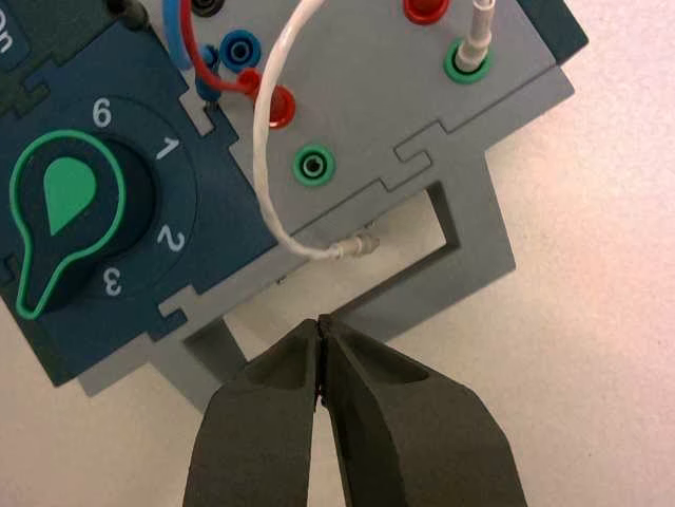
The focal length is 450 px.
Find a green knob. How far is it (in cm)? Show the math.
Position in the image: (63, 226)
Endpoints: (17, 226), (149, 218)
Apparent span = √((149 - 17)² + (226 - 218)²) = 132 px
Actual span ≈ 4.2 cm
Distance = focal length × actual span / apparent span = 450 × 4.2 / 132 = 14.3 cm
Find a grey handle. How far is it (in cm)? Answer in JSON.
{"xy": [471, 255], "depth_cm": 14.4}
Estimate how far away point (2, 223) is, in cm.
17.5
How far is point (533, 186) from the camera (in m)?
0.214
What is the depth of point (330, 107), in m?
0.149
